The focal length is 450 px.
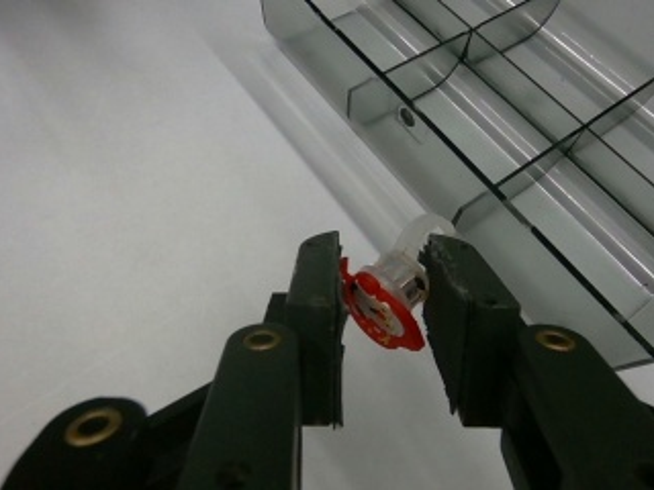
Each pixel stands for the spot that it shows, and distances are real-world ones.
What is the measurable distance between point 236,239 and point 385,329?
80mm

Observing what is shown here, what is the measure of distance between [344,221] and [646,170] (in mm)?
127

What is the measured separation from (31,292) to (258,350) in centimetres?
12.3

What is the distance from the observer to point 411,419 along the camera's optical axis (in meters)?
0.136

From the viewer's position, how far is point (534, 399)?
0.197ft

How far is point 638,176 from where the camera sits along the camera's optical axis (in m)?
0.174

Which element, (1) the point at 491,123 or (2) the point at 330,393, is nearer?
(2) the point at 330,393

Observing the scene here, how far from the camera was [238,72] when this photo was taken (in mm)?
196

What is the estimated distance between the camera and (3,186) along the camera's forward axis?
17.0 cm

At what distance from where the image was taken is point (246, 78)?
19.5 centimetres

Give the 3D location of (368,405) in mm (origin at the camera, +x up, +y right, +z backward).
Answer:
(-50, 13, -138)

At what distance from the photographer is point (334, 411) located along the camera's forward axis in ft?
0.259

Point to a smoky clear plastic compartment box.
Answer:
(569, 174)

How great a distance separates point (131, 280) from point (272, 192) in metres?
0.058

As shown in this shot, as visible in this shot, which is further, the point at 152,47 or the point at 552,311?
the point at 152,47

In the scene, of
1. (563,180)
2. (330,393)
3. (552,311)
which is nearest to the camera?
(330,393)

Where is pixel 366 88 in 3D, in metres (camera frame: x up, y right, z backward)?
(0.052, 0.013, -0.146)

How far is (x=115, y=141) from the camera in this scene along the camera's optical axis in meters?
0.179
